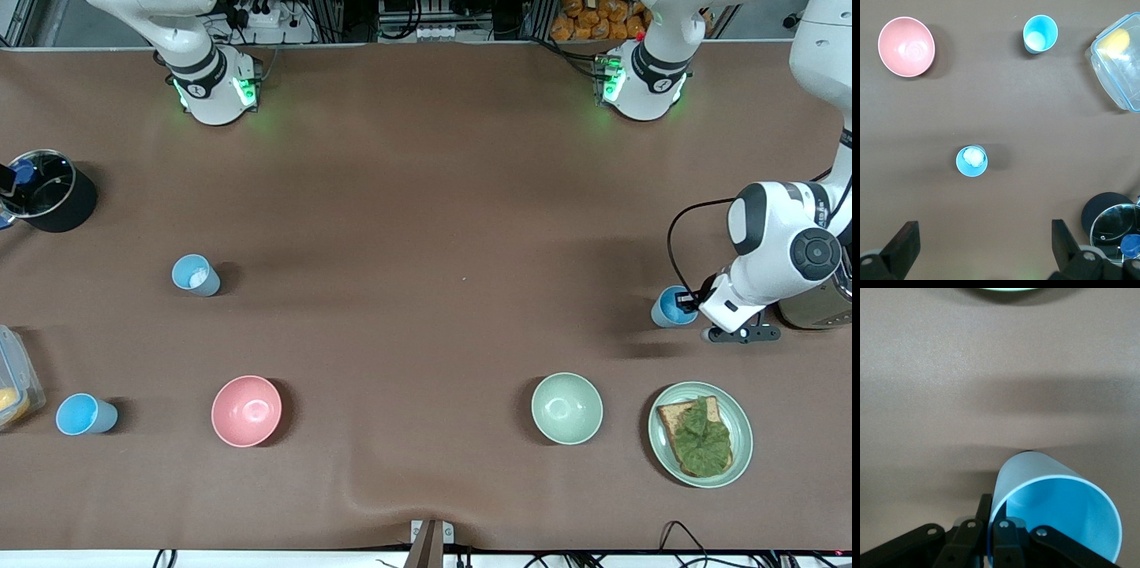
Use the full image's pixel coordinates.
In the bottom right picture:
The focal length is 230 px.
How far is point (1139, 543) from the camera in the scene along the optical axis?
215 mm

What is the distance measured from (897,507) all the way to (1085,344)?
222 millimetres

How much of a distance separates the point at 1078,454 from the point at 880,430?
17.6cm

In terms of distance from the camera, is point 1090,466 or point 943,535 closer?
point 943,535

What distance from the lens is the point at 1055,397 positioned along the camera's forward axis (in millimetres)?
188

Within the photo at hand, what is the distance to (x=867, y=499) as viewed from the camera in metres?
0.216

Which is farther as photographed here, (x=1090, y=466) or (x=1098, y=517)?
(x=1090, y=466)

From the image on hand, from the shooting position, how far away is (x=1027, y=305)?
0.569 feet

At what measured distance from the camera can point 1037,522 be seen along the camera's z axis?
7.34 inches

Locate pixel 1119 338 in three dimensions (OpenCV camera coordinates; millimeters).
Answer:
(95, -71, 176)

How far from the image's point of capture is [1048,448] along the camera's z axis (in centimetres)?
19.8

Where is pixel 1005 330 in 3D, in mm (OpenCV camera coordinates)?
(4, -77, 178)

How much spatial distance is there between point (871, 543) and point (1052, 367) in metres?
0.241

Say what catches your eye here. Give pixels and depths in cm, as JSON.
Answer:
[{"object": "cup", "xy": [1058, 504], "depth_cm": 18.5}]

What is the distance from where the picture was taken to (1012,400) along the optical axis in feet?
0.624

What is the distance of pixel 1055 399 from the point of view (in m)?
0.188

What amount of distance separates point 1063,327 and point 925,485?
181 millimetres

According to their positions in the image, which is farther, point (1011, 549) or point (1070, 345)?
point (1070, 345)
